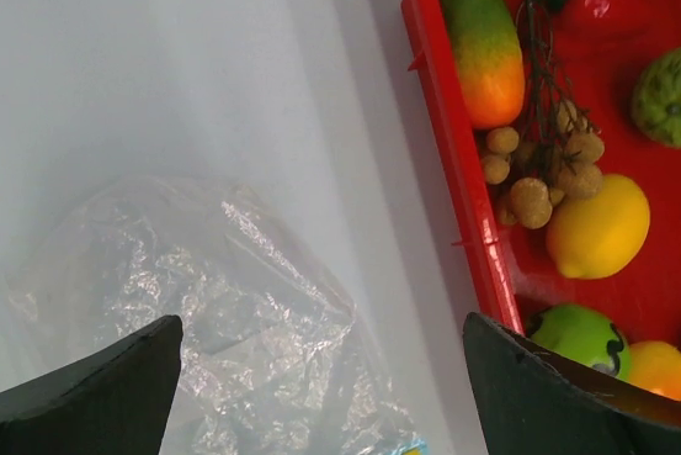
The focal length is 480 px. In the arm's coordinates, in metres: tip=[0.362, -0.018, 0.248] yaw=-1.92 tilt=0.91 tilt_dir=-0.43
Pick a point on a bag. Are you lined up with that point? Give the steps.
Bag: pixel (239, 340)
Where the gripper would land if lowered straight down: (290, 287)
Gap right in the image: about -0.039 m
Gap up in the image: about -0.041 m
Image right, in the arm's axes = (cos(yaw), sin(yaw)) = (cos(-1.92), sin(-1.92)) = (-0.342, -0.940)
Image up, in the arm's axes = (-sin(yaw), cos(yaw)) = (0.940, -0.342)
Move = gap right * image right + gap up * image up = -0.039 * (-0.342, -0.940) + (-0.041) * (0.940, -0.342) = (-0.025, 0.051) m
Target = tip + move = (0.362, -0.018) + (-0.025, 0.051) = (0.337, 0.033) m
Distance to move = sqrt((-0.025)^2 + 0.051^2) = 0.057 m
Lined up (within 0.02 m)? 0.057 >= 0.02, so no
